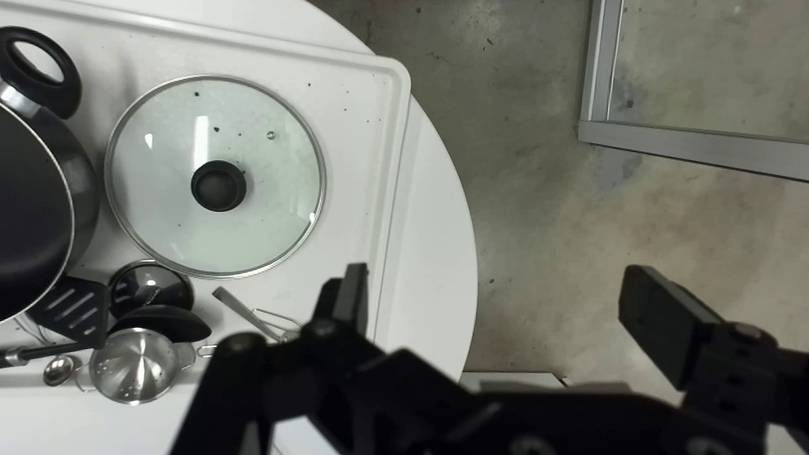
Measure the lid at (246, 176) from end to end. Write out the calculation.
Real size ≈ 24.6 cm
Edge pixels: (105, 176), (325, 176)
Apparent size = 325 - 105 = 220 px
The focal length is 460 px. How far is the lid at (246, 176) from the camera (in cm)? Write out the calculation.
Depth = focal length * real size / apparent size = 460 * 24.6 / 220 = 51.4 cm
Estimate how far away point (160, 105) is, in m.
0.52
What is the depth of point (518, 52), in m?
1.25
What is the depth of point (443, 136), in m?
1.25
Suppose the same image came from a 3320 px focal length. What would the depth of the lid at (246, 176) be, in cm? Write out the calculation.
Depth = focal length * real size / apparent size = 3320 * 24.6 / 220 = 371.2 cm
